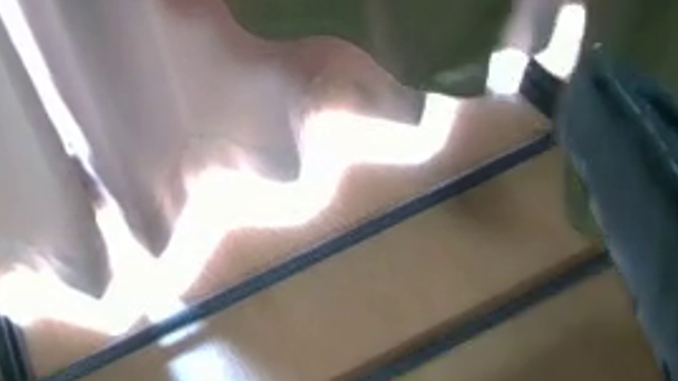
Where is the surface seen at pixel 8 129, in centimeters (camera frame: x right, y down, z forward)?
(-30.7, -5.6, 73.3)

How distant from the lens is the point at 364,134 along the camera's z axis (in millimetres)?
1045

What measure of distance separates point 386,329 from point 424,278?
75 millimetres

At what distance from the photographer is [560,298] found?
946 mm

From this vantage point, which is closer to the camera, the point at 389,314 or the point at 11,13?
the point at 11,13

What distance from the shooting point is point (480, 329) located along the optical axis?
923 millimetres

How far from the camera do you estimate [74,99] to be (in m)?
0.741

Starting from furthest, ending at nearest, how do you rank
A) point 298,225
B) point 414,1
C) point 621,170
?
point 298,225 > point 414,1 > point 621,170

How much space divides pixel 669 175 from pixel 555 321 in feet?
2.684

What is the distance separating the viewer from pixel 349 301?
0.946 meters

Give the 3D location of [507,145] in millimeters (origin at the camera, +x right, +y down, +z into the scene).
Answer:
(200, -58, 1054)

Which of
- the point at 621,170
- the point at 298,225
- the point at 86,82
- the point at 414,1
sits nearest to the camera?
the point at 621,170

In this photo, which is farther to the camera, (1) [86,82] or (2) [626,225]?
(1) [86,82]

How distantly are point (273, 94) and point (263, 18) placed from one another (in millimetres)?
281

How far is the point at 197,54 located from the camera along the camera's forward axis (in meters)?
0.843

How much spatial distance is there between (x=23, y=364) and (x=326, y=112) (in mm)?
457

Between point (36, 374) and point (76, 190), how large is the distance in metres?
0.234

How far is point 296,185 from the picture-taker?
101.0cm

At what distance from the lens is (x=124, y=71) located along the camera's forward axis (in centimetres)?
77.4

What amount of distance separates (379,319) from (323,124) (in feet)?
0.791

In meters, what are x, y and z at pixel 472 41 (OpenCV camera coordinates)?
(0.087, -0.100, 0.569)

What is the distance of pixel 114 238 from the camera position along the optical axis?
92.2 cm
